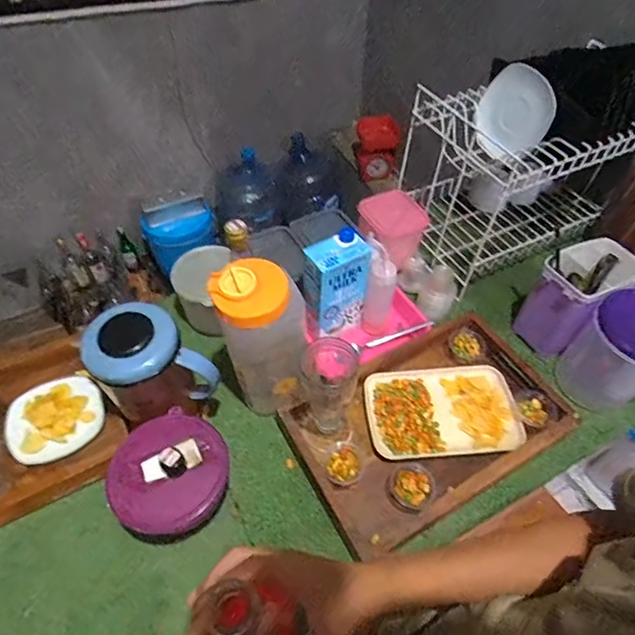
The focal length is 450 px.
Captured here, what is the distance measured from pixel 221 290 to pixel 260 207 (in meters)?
1.469

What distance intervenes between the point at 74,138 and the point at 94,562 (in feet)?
5.041

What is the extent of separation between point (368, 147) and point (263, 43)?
56.7 centimetres

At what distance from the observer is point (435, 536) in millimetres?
630

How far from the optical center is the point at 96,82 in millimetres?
1550

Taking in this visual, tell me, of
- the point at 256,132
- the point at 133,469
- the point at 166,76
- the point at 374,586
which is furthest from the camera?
the point at 256,132

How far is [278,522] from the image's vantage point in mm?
640

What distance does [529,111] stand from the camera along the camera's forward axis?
773 millimetres

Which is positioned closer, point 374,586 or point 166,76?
point 374,586

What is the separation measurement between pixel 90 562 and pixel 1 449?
0.238 metres

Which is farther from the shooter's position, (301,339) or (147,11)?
(147,11)

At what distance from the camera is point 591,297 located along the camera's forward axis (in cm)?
69.1

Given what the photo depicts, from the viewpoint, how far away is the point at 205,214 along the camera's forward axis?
1.709m

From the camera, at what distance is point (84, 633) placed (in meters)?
0.557

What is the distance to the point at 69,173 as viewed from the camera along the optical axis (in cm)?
169.9

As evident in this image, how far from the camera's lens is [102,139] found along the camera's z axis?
167.5 centimetres

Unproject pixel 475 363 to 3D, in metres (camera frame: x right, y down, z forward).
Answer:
(0.270, 0.078, 0.768)

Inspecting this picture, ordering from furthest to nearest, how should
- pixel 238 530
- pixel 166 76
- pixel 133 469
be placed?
pixel 166 76 → pixel 238 530 → pixel 133 469

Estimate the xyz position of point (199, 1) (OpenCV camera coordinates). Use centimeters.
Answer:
(-38.8, -104.2, 148.1)

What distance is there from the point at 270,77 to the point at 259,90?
7.0cm

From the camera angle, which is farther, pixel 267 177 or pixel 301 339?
pixel 267 177

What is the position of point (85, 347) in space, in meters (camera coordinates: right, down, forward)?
(-0.287, 0.037, 0.554)

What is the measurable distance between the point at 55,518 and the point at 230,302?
42.9 cm
